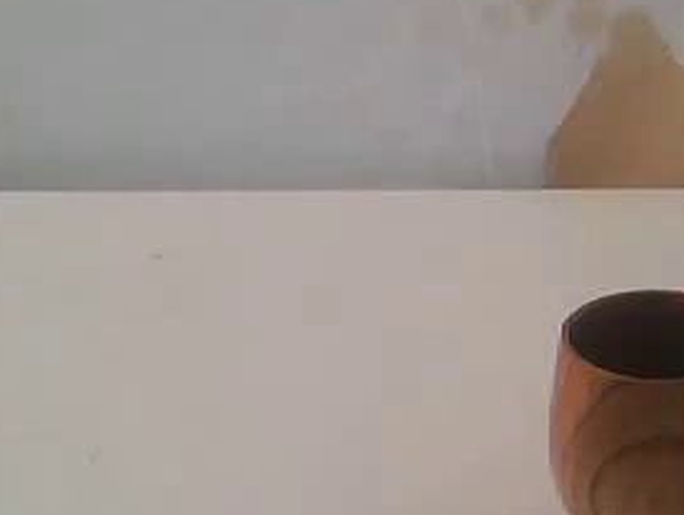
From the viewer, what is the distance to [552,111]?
0.764 m

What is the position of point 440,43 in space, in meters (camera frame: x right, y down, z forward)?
(0.061, -0.132, 0.761)

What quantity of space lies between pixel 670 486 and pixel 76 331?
13.37 inches

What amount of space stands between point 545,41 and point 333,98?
14.1 cm

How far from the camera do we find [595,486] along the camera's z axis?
1.351 ft

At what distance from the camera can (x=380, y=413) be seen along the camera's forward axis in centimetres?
52.8

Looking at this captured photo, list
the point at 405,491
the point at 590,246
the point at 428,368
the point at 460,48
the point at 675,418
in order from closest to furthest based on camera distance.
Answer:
the point at 675,418, the point at 405,491, the point at 428,368, the point at 590,246, the point at 460,48

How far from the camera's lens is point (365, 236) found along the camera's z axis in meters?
0.720

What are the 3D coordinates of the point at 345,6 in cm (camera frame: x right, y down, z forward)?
(0.3, -15.5, 76.3)

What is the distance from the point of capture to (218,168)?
32.55 inches

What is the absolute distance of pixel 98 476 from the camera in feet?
1.659

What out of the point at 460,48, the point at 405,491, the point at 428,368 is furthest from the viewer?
the point at 460,48

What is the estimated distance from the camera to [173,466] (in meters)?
0.506

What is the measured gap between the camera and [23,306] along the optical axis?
26.18 inches

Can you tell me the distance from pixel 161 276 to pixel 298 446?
0.680 feet

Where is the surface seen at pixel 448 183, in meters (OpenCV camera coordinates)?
(0.069, -0.048, 0.800)

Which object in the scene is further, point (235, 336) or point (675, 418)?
point (235, 336)

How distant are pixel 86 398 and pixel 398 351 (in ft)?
0.467

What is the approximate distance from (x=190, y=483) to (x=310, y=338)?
127 millimetres

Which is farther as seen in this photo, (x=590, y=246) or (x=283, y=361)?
(x=590, y=246)

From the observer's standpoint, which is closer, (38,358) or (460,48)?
(38,358)

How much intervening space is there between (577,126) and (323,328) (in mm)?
251

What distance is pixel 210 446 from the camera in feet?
1.698
